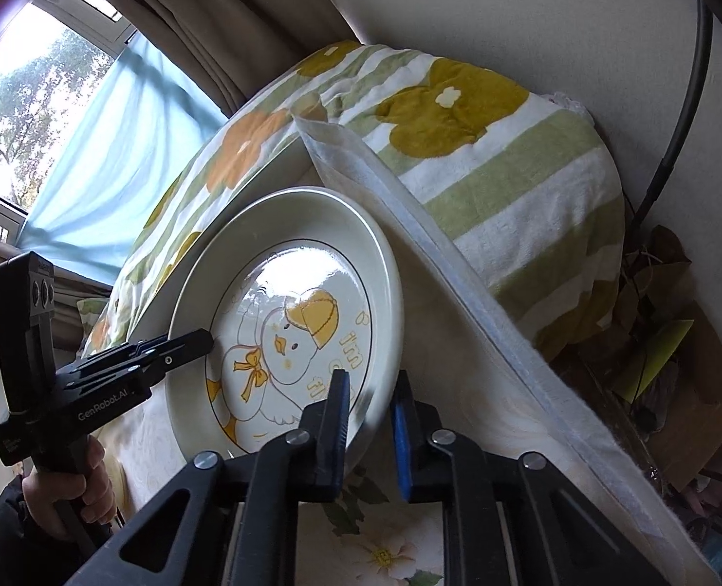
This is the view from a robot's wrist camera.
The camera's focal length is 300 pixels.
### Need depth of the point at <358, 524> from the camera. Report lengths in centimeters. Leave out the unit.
11.3

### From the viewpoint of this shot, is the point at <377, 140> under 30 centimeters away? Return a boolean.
false

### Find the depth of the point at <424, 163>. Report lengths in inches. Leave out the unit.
15.6

